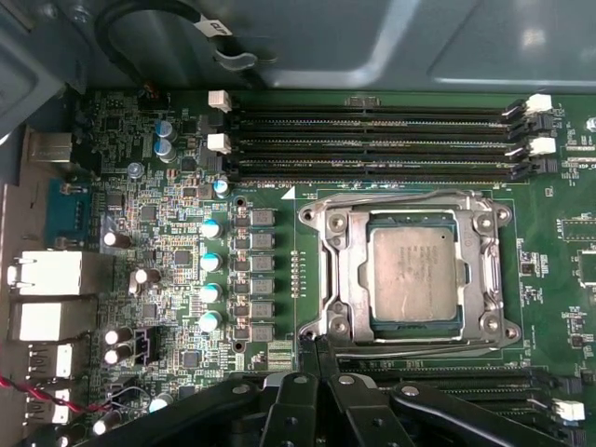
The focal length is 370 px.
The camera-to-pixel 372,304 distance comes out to 166 mm.
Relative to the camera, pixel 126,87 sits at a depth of 182 mm.
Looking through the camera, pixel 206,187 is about 176 mm away.
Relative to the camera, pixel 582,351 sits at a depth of 174 mm.
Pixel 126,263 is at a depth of 172 mm.
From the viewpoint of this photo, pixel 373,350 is 169 mm away.
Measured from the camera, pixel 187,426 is 87 mm away.
